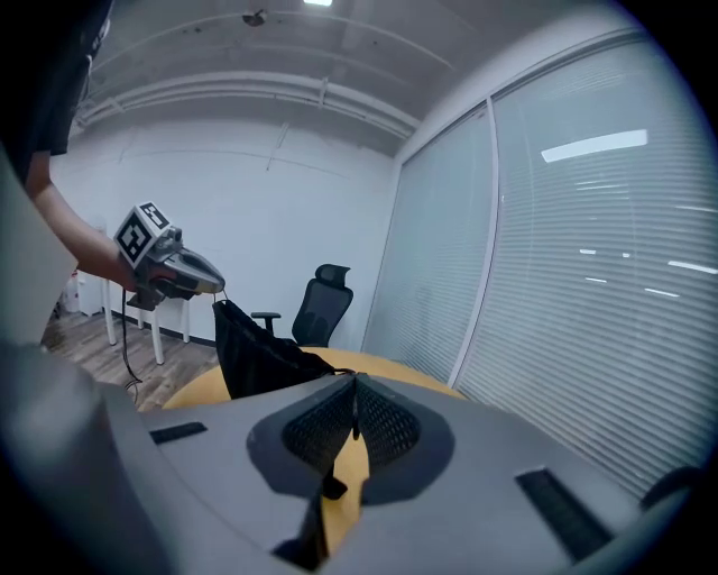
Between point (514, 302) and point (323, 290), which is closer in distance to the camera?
point (514, 302)

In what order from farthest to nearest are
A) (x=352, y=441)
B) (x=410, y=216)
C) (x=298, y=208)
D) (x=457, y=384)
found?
1. (x=298, y=208)
2. (x=410, y=216)
3. (x=457, y=384)
4. (x=352, y=441)

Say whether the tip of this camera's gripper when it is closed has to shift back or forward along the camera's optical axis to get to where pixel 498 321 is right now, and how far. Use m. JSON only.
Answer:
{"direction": "forward", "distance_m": 0.426}

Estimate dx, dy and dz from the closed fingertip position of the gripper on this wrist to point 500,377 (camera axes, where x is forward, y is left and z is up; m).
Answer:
(0.359, -0.516, -0.264)

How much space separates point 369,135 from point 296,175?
1.054 meters

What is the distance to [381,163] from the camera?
1.692m

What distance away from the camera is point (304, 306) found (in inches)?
54.68

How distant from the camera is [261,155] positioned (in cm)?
132.6

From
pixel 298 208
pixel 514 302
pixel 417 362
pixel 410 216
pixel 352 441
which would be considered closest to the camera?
pixel 352 441

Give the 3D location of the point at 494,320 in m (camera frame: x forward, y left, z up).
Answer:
(0.550, -0.521, -0.118)

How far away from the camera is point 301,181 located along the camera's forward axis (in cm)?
148.2

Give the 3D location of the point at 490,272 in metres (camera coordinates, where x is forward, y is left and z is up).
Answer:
(0.597, -0.542, 0.074)

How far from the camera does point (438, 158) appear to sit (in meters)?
1.010

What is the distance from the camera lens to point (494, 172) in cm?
58.3

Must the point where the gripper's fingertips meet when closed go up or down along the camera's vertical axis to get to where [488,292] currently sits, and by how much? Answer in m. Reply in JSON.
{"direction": "up", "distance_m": 0.043}

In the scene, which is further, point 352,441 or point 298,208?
point 298,208

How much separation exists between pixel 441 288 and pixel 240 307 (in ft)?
5.731

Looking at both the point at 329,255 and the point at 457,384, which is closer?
the point at 457,384

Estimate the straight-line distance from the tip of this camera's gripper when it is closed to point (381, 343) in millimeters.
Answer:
1305

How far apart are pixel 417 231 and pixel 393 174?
1.035m

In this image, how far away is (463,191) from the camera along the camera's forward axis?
778 millimetres

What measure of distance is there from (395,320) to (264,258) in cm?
130.9

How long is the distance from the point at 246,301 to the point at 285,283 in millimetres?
444

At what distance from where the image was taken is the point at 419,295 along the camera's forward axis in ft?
3.380

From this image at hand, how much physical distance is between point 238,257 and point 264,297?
0.458 m

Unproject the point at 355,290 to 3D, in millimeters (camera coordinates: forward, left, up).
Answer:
(1695, 48, -3)

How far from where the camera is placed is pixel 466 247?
74.2 centimetres
